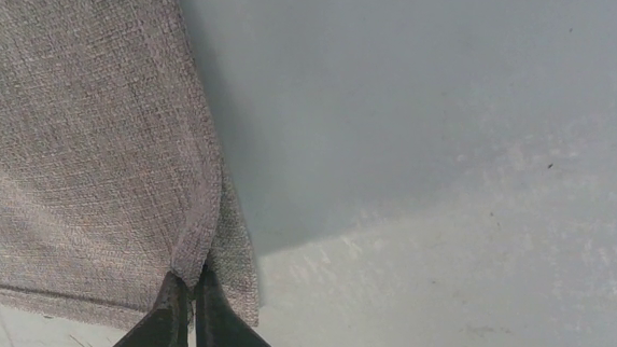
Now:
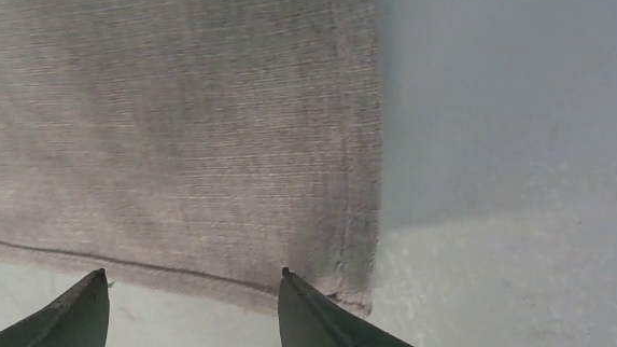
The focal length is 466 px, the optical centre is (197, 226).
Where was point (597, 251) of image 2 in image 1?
[512, 241]
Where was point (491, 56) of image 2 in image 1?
[355, 46]
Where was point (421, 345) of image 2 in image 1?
out of view
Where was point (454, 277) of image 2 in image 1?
[376, 280]
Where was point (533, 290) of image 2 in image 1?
[458, 287]
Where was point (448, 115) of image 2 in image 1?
[327, 113]
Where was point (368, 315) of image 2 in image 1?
[301, 326]
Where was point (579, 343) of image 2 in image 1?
[517, 337]
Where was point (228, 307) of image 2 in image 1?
hidden
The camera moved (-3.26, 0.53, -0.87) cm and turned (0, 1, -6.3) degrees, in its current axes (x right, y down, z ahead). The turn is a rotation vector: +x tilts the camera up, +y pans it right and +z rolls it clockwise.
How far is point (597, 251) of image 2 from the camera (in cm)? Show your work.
Same point in image 1: (512, 241)
Lens distortion: small
Corrected for the turn = (512, 241) rotated by (0, -1, 6.3) degrees = (497, 274)
Shift in x = 497 - 597 = -100 px
Pixels from centre = 497 - 197 = 300 px
Depth = (focal length * move right - pixels from centre * move ahead) / shift = (466 * (-3.26) - 300 * (-0.87)) / (-100) = (-1519.16 - (-261)) / (-100) = -1258.16 / (-100) = 12.6 cm
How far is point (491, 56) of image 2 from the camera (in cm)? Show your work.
Same point in image 1: (355, 46)
Lens distortion: small
Corrected for the turn = (355, 46) rotated by (0, -1, 6.3) degrees = (365, 65)
Shift in x = 365 - 491 = -126 px
Pixels from centre = 365 - 197 = 168 px
Depth = (focal length * move right - pixels from centre * move ahead) / shift = (466 * (-3.26) - 168 * (-0.87)) / (-126) = (-1519.16 - (-146.16)) / (-126) = -1373 / (-126) = 10.9 cm
